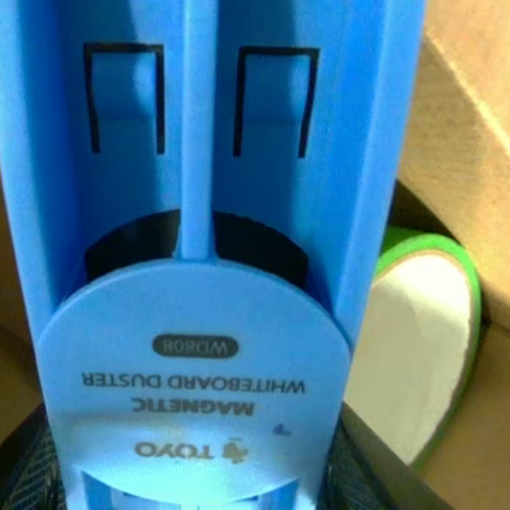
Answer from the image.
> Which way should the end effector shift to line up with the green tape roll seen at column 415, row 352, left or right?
Right
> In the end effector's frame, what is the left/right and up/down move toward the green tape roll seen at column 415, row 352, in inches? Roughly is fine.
Right by 3 inches, down by 1 inch
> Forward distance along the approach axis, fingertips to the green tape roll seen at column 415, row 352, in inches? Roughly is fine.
2 inches
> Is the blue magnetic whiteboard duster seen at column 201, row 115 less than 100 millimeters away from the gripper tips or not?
Yep
